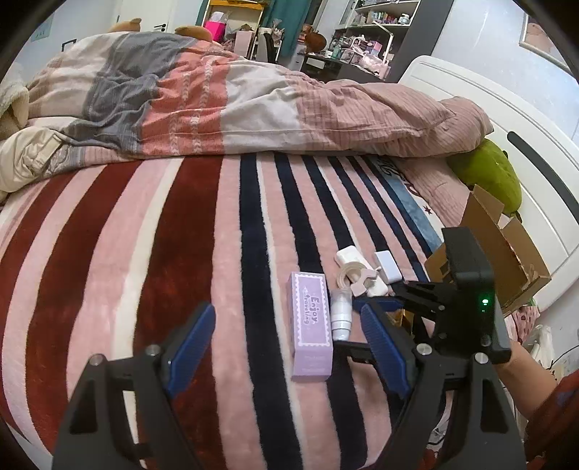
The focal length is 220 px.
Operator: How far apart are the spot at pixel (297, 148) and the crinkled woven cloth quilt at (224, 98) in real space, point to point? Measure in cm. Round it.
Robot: 18 cm.
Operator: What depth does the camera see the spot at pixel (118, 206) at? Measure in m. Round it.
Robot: 0.24 m.
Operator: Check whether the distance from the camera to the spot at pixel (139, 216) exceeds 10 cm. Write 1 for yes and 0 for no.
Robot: 1
